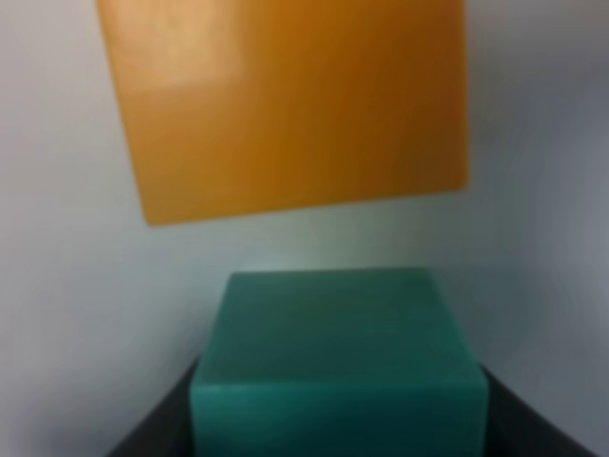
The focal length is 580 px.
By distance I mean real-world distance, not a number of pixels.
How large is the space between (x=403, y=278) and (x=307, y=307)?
0.072ft

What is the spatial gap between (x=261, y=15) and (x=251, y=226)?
0.038m

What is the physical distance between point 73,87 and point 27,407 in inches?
2.59

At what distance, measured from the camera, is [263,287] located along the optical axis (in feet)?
0.375

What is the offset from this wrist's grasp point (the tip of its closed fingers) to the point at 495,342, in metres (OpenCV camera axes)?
(0.037, -0.006, 0.001)

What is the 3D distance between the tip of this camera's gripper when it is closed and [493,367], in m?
0.037

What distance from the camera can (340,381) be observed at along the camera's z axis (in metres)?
0.092

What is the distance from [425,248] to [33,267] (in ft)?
0.249

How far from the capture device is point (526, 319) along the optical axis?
0.120m

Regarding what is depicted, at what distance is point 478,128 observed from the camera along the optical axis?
0.358 feet

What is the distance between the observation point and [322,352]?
99mm

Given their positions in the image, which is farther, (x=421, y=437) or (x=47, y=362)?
(x=47, y=362)

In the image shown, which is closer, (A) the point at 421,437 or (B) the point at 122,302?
(A) the point at 421,437

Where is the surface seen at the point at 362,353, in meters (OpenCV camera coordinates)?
(0.009, 0.021, 0.098)

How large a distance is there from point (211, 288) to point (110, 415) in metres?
0.031

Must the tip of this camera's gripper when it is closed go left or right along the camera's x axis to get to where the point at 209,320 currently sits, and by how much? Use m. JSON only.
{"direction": "left", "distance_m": 0.022}

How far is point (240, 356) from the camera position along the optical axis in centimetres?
9.8

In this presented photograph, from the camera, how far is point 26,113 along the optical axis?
0.343 feet

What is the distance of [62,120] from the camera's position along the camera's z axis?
4.15 inches

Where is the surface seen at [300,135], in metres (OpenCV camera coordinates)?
(-0.001, -0.017, 0.106)

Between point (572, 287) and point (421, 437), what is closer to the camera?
point (421, 437)

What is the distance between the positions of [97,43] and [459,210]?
0.073 meters

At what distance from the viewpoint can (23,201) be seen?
109 mm

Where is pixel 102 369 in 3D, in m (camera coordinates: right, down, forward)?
(-0.042, 0.029, 0.119)
